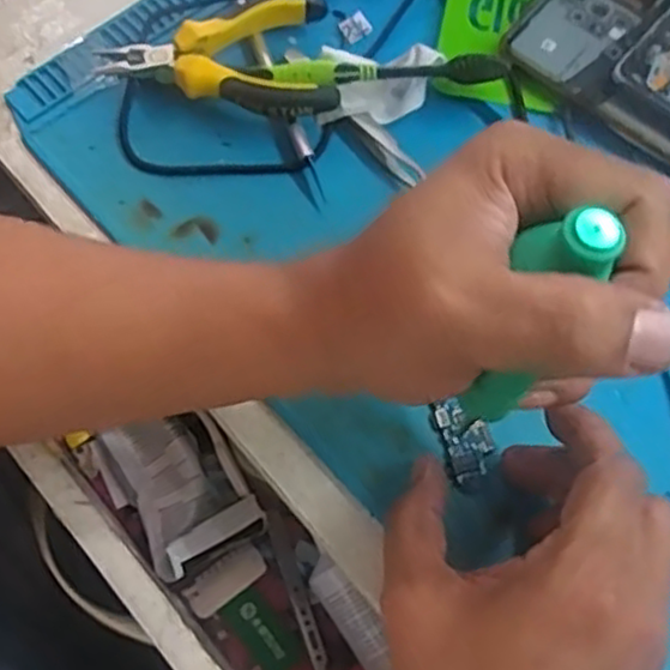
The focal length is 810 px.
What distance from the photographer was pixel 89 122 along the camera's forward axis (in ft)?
1.350

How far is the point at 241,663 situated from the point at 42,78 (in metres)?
0.322

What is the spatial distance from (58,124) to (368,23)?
17.2 cm

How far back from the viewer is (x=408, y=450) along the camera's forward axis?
1.155 ft

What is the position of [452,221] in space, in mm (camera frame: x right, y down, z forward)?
(32, -32, 231)

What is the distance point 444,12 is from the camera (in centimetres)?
43.8

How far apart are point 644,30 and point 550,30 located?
0.046 meters

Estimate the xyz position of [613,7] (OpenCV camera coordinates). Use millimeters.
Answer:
(144, -171, 435)

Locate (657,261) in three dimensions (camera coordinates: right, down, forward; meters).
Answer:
(0.087, -0.020, 0.225)

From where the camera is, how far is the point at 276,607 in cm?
42.1

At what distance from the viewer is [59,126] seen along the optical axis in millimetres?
412

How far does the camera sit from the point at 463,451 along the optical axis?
350mm

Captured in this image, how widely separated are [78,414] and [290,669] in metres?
0.187

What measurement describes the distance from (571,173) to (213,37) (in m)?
0.240

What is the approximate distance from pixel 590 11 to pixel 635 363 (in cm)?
28.6

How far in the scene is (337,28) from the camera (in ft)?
1.452

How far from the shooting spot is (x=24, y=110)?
414 millimetres

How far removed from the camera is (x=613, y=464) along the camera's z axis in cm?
28.0
